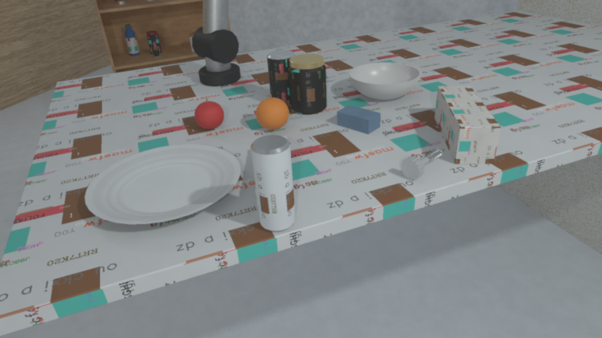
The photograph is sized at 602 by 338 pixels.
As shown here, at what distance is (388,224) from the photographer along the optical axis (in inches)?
78.81

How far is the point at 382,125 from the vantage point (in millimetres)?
920

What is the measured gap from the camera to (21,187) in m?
2.478

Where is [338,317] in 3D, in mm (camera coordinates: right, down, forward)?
(136, 535, 1552)

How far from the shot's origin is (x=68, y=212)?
70.0 cm

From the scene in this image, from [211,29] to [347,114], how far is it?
1.605 ft

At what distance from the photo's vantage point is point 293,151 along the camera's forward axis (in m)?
0.839

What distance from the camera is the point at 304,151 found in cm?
83.9

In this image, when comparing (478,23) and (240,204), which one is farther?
(478,23)

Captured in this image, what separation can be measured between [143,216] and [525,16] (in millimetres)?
1727

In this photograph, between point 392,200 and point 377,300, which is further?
point 377,300

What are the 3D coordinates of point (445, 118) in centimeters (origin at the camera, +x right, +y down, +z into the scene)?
(28.0, -9.9, 84.0)

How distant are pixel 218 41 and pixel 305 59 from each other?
1.022 ft

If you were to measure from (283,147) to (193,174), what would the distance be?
27.2 centimetres

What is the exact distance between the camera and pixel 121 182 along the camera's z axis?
758mm

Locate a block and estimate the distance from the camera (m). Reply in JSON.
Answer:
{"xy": [359, 119], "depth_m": 0.887}

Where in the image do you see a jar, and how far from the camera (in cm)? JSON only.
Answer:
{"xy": [308, 84], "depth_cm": 95.0}

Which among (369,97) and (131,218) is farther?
(369,97)

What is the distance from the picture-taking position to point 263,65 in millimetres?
1353

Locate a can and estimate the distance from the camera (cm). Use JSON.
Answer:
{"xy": [273, 182], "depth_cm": 58.0}
